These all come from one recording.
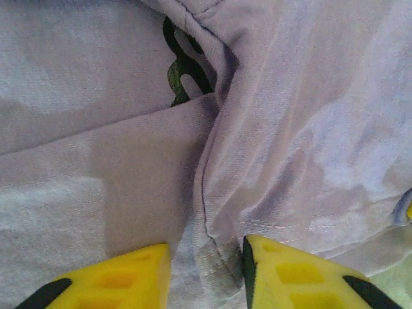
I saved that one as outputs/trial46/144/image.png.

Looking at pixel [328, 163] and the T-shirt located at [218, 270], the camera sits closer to the T-shirt located at [218, 270].
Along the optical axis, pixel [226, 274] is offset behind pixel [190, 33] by 2.4 centimetres.
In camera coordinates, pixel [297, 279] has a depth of 7.1 centimetres.
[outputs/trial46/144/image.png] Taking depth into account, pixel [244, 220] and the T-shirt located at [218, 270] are 2.2 centimetres apart.
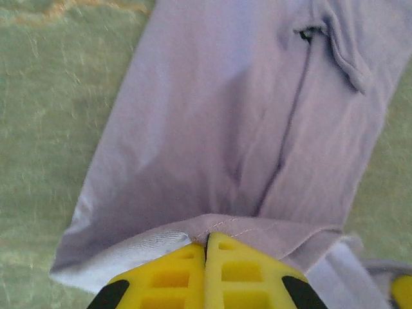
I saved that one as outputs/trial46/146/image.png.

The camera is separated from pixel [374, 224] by 30.4 centimetres.
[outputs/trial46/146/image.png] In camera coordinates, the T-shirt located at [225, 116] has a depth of 20.6 centimetres.
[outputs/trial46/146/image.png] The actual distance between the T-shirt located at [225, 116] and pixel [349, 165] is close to 16.0 centimetres.
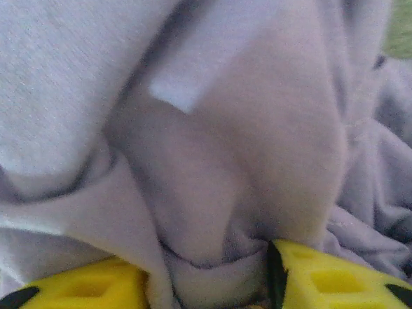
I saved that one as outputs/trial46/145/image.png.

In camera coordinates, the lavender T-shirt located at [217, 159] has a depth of 7.2 centimetres.
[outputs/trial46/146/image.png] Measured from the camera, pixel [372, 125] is 27.3 centimetres away.
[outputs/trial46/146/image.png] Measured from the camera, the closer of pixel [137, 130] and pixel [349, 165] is pixel [137, 130].
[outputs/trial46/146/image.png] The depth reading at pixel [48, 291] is 17.8 centimetres.
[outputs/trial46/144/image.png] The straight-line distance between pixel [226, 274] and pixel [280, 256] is 3.3 centimetres.
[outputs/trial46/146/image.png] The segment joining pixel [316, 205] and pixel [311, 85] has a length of 12.1 centimetres.
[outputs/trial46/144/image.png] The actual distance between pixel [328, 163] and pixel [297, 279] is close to 7.3 centimetres.
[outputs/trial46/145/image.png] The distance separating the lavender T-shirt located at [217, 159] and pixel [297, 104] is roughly 2.4 centimetres.
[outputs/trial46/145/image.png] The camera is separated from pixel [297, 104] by 6.7 centimetres.
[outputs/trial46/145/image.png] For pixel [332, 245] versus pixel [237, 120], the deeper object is pixel [332, 245].
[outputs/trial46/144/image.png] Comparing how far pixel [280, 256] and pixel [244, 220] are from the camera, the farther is pixel [244, 220].
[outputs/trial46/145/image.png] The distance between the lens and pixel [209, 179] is 7.2 centimetres.
